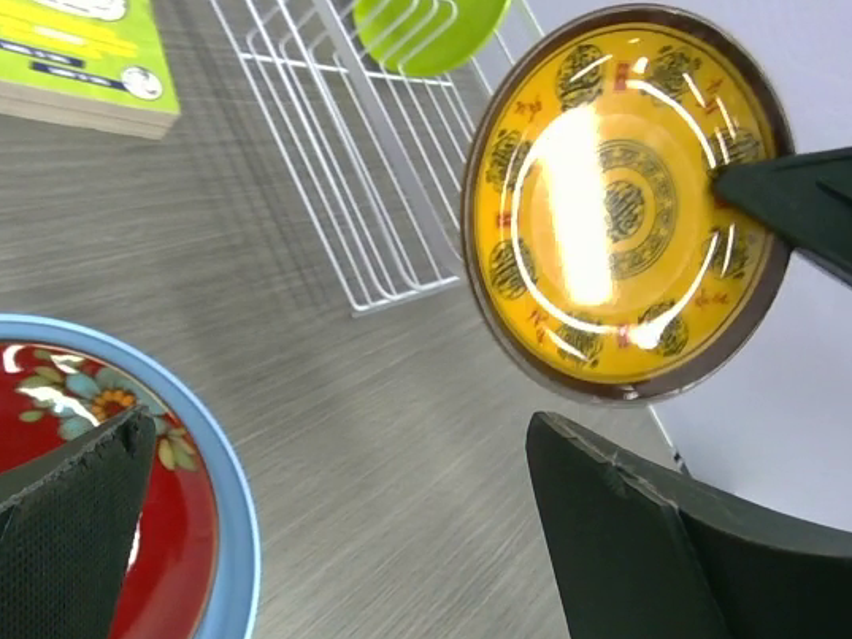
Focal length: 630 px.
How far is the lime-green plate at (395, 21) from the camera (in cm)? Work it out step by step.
Physical span ~ 13.0 cm
Edge pixels: (354, 19), (500, 19)
Apparent span = 500 - 354 = 146 px
Depth = focal length * physical span / apparent span = 630 * 13.0 / 146 = 56.1 cm
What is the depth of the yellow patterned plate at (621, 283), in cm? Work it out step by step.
Physical span ~ 14.8 cm
Edge pixels: (618, 399), (635, 4)
Apparent span = sqrt((635 - 618)**2 + (399 - 4)**2) = 395 px
Depth = focal length * physical span / apparent span = 630 * 14.8 / 395 = 23.6 cm
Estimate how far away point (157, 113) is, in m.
0.354
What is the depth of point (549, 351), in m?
0.245
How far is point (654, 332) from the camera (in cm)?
25.5
